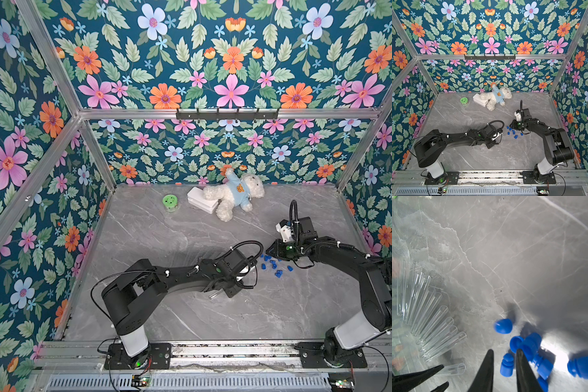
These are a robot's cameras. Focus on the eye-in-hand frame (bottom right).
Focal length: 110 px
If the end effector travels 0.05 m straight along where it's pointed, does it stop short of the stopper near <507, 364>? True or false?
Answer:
false
